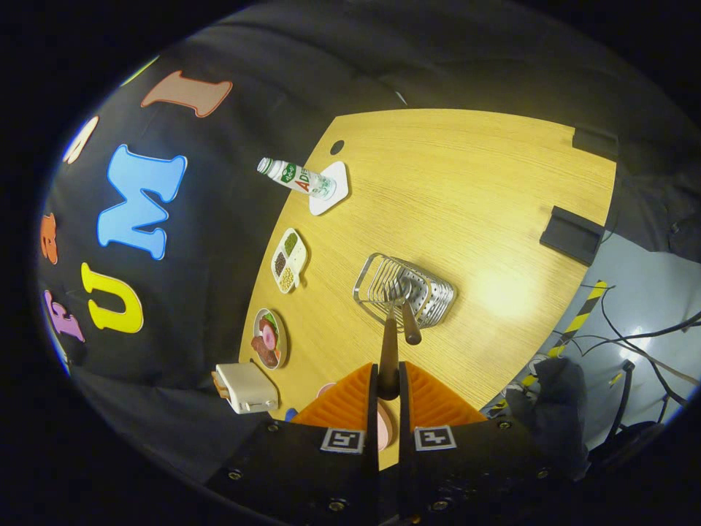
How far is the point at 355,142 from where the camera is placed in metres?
0.588

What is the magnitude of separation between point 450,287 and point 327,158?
0.600m

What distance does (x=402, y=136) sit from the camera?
457mm

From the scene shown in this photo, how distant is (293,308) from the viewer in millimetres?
620

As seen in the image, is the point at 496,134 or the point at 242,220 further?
the point at 242,220

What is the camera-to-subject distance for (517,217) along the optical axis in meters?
0.245

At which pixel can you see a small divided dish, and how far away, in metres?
[288,260], 0.657 metres

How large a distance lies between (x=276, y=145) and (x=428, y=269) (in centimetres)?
69.4

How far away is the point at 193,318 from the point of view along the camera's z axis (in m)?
0.786

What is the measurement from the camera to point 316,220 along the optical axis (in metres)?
0.619

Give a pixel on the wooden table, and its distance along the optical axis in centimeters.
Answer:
(472, 190), 30.7 centimeters

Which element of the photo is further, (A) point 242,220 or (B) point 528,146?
(A) point 242,220

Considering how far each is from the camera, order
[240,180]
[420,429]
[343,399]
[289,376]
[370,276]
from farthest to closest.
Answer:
1. [240,180]
2. [289,376]
3. [370,276]
4. [343,399]
5. [420,429]

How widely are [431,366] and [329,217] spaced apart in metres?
0.438

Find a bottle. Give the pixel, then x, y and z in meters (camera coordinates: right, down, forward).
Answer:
(296, 177), at (-0.131, -0.226, 0.520)

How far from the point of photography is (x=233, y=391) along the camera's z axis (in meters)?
0.546

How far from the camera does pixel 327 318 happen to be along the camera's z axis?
50.4 centimetres

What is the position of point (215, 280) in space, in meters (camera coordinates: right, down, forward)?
(-0.503, 0.068, 0.786)

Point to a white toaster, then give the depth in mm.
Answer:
(247, 387), 590 mm

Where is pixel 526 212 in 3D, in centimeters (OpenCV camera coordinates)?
(21.7, -7.8, 23.6)

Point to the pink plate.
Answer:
(385,428)

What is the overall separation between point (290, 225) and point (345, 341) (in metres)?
0.451

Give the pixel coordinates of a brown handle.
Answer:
(412, 327)
